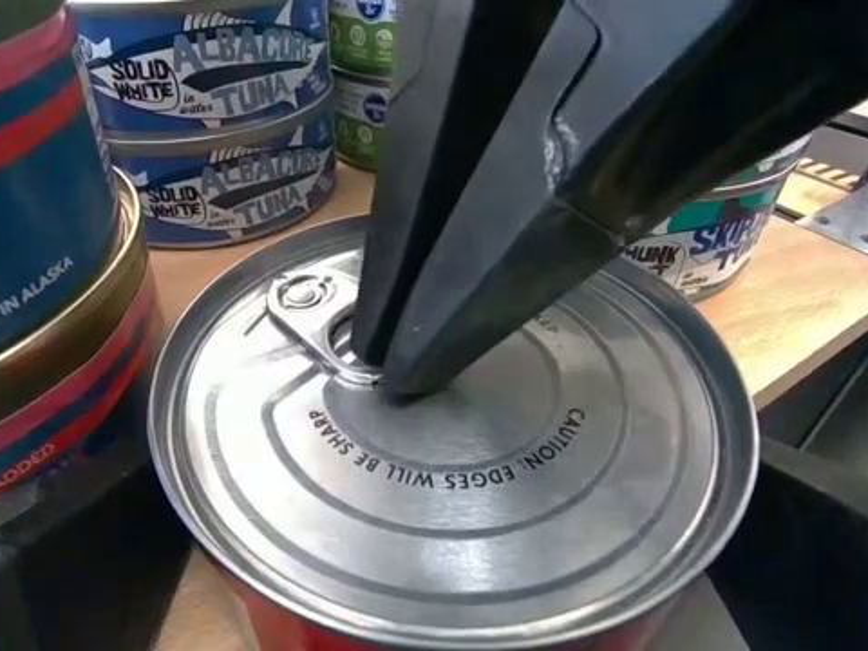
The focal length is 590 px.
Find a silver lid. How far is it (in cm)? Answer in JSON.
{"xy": [489, 516], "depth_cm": 7.0}
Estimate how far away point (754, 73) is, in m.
0.064
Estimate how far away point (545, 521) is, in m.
0.070
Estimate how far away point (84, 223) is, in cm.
8.5
